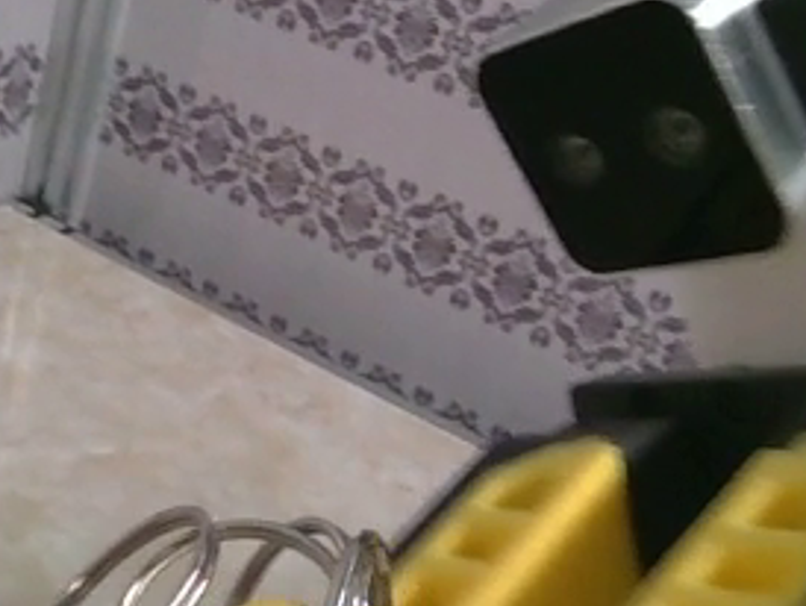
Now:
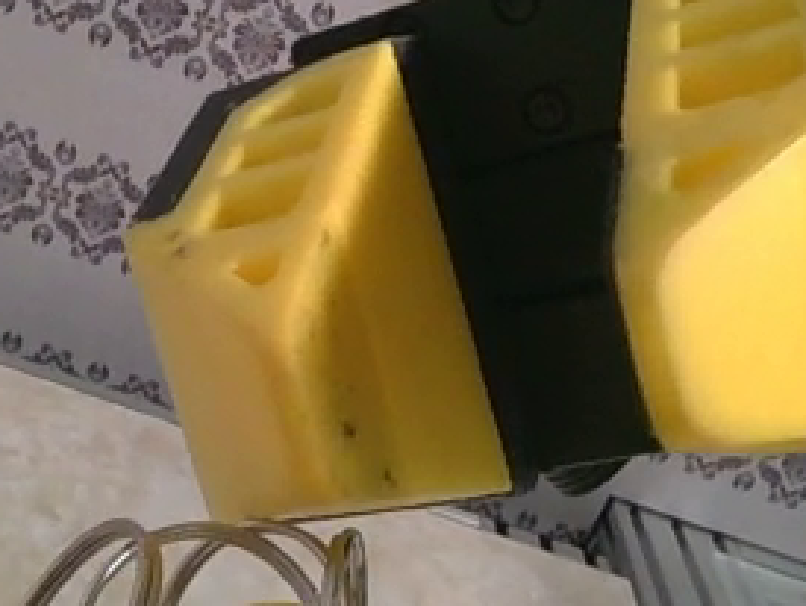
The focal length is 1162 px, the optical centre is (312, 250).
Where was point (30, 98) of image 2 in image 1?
[460, 173]
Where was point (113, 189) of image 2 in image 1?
[528, 262]
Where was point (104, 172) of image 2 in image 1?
[521, 246]
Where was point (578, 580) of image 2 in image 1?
out of view
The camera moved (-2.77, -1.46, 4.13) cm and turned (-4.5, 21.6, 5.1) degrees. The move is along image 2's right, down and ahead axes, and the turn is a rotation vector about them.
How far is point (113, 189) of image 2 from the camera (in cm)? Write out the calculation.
Same point in image 1: (528, 262)
Lens distortion: small
With the camera's turn undone = (528, 262) rotated by (4.5, -21.6, -5.1) degrees = (81, 170)
Shift in x = 81 - 113 = -32 px
Pixels from centre = 81 - 312 = -231 px
Depth = (focal length · move right - pixels from centre · move ahead) / shift = (1162 · (-2.77) - (-231) · 4.13) / (-32) = (-3218.74 - (-954.03)) / (-32) = -2264.71 / (-32) = 70.8 cm
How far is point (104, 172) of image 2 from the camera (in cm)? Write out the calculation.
Same point in image 1: (521, 246)
Lens distortion: small
With the camera's turn undone = (521, 246) rotated by (4.5, -21.6, -5.1) degrees = (73, 154)
Shift in x = 73 - 104 = -31 px
Pixels from centre = 73 - 312 = -239 px
Depth = (focal length · move right - pixels from centre · move ahead) / shift = (1162 · (-2.77) - (-239) · 4.13) / (-31) = (-3218.74 - (-987.07)) / (-31) = -2231.67 / (-31) = 72.0 cm
